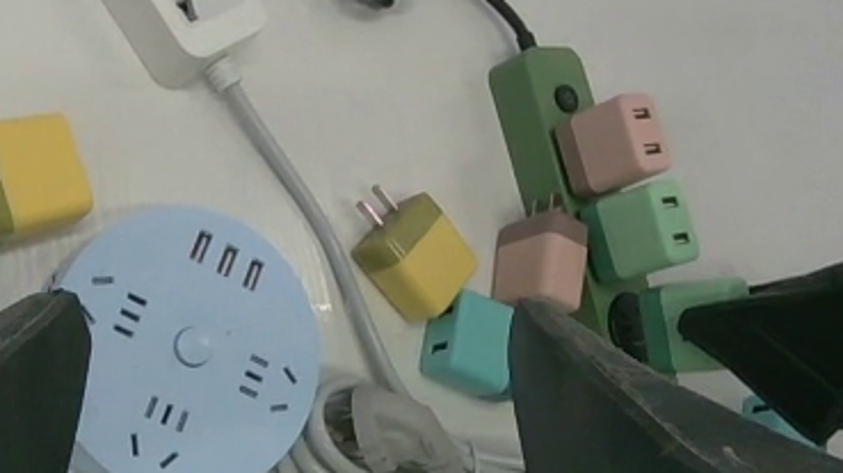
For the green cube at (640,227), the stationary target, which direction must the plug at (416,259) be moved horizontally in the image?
right
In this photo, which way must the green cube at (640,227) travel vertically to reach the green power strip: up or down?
up
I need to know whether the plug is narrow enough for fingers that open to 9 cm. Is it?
yes
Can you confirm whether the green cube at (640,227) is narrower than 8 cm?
yes
